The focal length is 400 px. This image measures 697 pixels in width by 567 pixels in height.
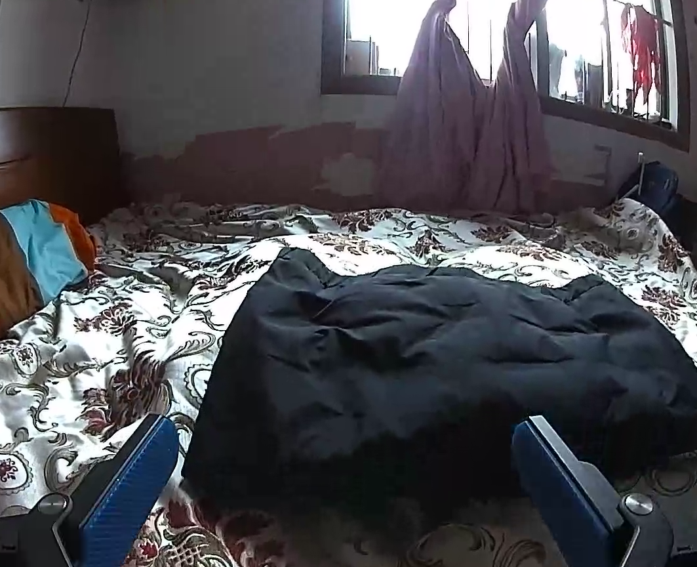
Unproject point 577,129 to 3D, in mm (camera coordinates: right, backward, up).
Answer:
(966, -1423, 663)

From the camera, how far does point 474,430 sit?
0.916 feet

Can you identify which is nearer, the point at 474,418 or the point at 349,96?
the point at 474,418

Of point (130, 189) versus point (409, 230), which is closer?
point (409, 230)

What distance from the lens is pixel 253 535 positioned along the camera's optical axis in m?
0.255

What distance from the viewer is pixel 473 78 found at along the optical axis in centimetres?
136.7

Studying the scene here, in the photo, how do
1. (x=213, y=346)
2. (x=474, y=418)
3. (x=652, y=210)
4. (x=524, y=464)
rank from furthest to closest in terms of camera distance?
(x=652, y=210) > (x=213, y=346) > (x=474, y=418) > (x=524, y=464)

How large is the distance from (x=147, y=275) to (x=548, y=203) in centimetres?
150.5

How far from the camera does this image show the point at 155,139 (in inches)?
58.15

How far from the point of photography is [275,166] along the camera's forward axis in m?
1.533

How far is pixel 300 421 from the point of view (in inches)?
11.58

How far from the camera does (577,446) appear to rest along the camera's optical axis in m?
0.273

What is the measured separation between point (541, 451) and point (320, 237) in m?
0.866

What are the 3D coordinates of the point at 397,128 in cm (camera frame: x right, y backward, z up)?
(18.6, -144.7, 59.1)

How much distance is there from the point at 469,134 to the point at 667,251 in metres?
0.844

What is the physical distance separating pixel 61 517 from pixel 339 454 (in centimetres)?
23.9

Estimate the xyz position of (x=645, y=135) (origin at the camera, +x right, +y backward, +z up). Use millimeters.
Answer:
(1367, -1397, 703)

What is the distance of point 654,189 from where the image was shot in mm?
1259

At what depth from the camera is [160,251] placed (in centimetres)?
115.6

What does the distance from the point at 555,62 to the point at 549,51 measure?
0.177ft

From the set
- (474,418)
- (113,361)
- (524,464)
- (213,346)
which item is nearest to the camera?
(524,464)

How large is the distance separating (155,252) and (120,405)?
0.821 metres

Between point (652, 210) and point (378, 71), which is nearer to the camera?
point (652, 210)
